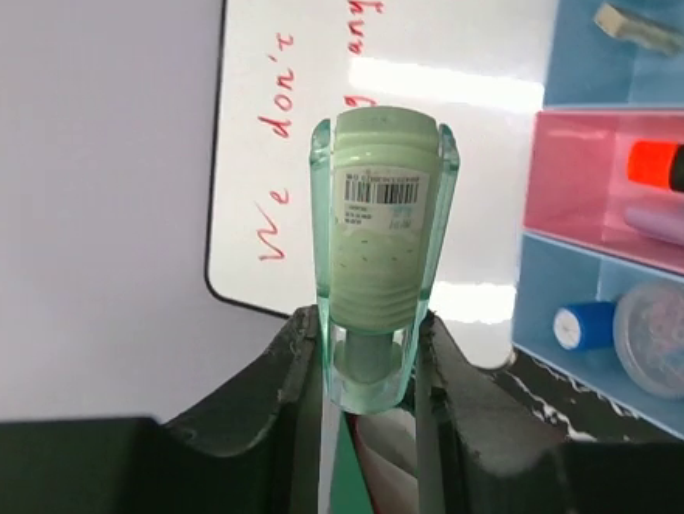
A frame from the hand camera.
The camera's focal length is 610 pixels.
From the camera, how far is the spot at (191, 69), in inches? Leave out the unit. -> 21.0
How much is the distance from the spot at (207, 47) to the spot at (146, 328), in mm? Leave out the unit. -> 260
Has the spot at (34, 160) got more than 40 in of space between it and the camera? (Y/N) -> N
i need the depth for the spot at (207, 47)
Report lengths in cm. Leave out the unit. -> 53.5
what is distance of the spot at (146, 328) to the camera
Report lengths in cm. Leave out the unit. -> 57.3
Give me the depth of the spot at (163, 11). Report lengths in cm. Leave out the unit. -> 51.5
